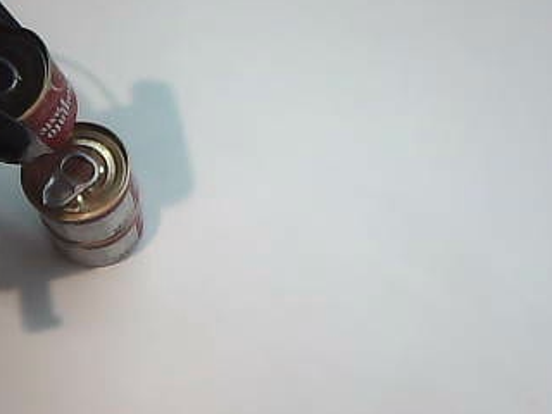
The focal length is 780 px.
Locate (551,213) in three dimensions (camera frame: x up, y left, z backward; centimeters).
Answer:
(-0.4, -16.1, -47.5)

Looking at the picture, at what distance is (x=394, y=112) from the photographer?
0.496 m

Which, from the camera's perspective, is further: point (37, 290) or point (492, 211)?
point (492, 211)

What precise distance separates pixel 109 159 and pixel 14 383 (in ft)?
0.437

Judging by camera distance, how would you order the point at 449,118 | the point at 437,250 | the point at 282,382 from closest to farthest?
the point at 282,382
the point at 437,250
the point at 449,118

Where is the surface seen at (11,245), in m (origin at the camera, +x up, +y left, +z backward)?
(-0.022, 0.152, -0.442)

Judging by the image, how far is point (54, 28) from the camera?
505 mm

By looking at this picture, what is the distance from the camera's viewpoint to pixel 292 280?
446 millimetres

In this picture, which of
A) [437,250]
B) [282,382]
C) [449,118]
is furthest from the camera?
[449,118]

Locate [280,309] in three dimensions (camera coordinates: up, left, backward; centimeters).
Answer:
(-5.7, -0.2, -43.8)

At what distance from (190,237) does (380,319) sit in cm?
11.7

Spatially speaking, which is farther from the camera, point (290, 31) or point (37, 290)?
point (290, 31)

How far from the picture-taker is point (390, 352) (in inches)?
17.04

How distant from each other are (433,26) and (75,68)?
23.4 cm

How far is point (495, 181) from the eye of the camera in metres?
0.481

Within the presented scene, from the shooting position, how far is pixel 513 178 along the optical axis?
48.3 cm

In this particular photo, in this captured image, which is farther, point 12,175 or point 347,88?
point 347,88

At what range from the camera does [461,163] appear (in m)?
0.485

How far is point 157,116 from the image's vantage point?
0.483 meters

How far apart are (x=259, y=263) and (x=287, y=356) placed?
0.056 m

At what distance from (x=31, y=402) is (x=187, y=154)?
169 millimetres

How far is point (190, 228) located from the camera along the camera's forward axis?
454 mm

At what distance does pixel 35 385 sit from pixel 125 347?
5.1 centimetres
